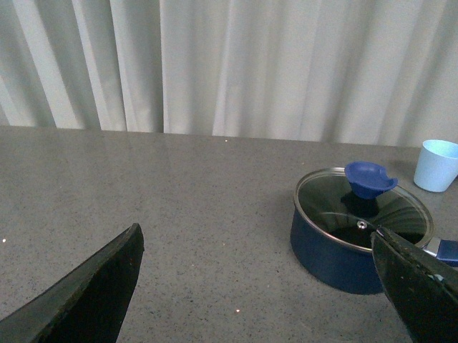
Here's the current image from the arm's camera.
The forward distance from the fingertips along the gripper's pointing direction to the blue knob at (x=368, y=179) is 9 in.
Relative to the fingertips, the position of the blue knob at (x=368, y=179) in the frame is higher.
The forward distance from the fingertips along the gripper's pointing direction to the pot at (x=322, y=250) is 7 in.
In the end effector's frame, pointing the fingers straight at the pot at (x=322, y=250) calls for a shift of 4 in right and 7 in down.
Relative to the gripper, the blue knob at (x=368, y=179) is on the right.
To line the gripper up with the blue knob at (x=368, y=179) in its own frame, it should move 7 in right and 4 in down.
